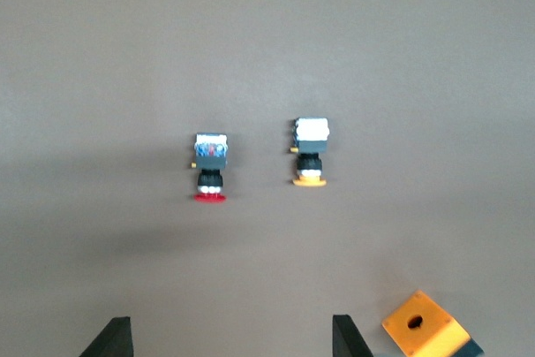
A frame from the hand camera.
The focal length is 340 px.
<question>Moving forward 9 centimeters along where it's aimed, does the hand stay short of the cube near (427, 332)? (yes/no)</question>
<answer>yes</answer>
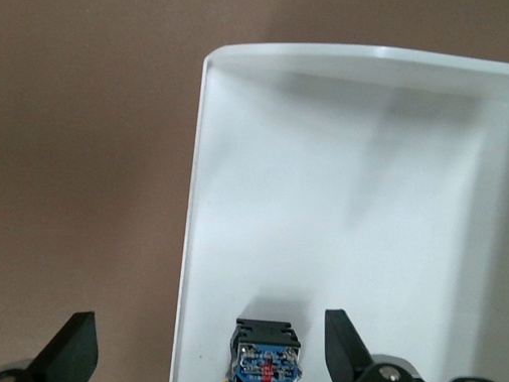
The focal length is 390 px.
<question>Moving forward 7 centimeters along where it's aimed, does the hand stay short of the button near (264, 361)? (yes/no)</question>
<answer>no</answer>
